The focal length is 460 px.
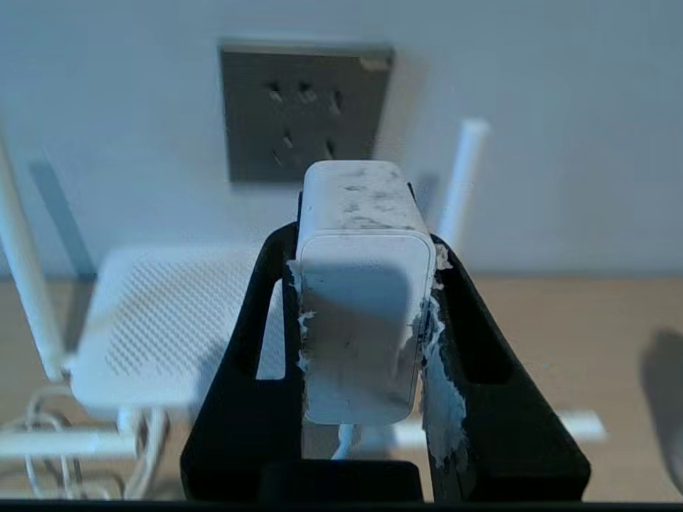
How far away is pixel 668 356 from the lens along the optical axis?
380 mm

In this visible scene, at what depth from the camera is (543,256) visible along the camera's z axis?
0.41m

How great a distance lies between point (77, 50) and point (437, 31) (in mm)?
183

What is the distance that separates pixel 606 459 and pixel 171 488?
11.37 inches

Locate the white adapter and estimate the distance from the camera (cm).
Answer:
(364, 321), 10.7 cm

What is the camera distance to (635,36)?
0.26 meters

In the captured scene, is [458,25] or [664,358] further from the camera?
[664,358]

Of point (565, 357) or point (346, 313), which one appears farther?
point (565, 357)

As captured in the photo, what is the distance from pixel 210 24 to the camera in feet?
0.73

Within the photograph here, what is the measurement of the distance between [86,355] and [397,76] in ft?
0.83

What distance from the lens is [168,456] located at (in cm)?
28.4

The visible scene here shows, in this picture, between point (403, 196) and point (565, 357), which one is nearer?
point (403, 196)

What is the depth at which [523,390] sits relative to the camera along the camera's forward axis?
0.273ft

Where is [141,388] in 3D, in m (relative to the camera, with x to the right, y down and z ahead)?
(-0.122, 0.081, 0.274)

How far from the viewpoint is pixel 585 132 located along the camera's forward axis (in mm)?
311

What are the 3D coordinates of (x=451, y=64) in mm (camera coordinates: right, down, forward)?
(60, -106, 260)

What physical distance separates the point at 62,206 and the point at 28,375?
0.12m

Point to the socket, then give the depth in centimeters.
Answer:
(305, 111), 26.1 centimeters

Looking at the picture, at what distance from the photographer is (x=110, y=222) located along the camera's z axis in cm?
31.6
